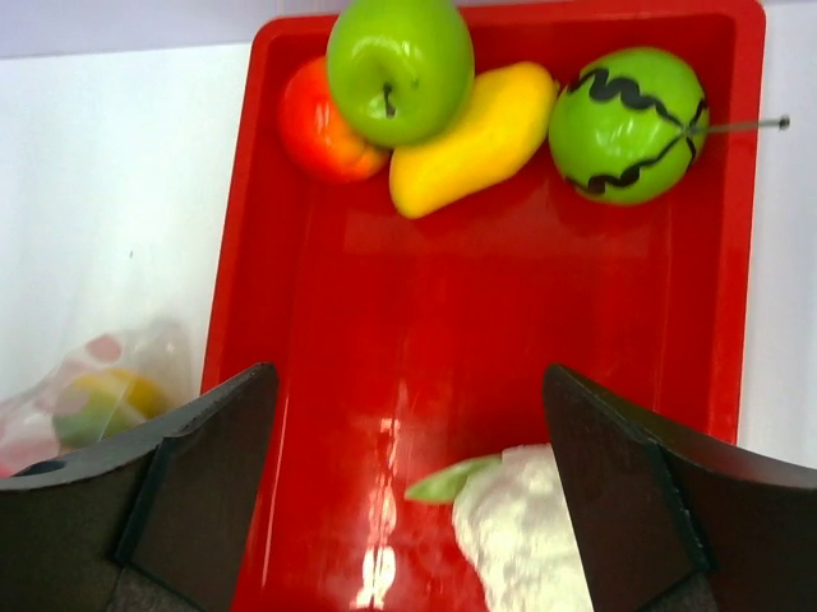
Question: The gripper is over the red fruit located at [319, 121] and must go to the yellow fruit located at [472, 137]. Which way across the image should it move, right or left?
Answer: right

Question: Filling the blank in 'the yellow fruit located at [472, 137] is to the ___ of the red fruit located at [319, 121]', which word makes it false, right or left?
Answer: left

